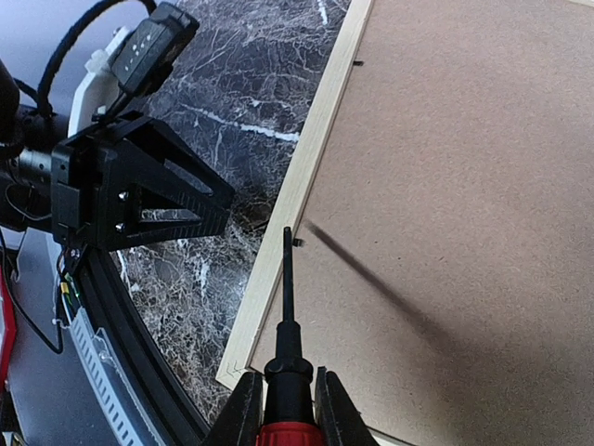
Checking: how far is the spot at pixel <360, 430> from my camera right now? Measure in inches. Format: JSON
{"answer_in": 2.3}

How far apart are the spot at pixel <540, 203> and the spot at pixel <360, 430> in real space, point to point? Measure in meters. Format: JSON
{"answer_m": 0.142}

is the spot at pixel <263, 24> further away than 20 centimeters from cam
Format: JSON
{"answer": true}

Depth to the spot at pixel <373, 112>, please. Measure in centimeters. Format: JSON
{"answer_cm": 18.5}

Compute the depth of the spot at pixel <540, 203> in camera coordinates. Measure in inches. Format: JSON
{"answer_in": 5.0}

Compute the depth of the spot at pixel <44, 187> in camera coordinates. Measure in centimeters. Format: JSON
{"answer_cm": 16.4}

